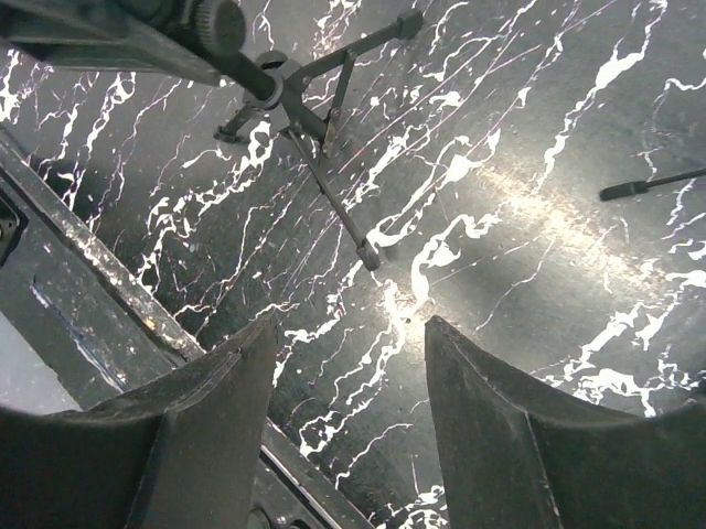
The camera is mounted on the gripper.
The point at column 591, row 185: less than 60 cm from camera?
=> yes
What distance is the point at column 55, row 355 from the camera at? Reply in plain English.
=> I'd estimate 45.2 cm.
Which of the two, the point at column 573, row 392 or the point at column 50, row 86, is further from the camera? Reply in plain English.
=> the point at column 50, row 86
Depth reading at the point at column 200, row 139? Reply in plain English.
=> I'd say 37.3 cm.
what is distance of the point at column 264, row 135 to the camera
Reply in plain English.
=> I'd estimate 35.2 cm.
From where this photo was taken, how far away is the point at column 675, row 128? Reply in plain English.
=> Around 25.7 cm.
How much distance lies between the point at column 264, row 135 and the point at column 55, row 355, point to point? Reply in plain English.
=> Just about 33.0 cm.
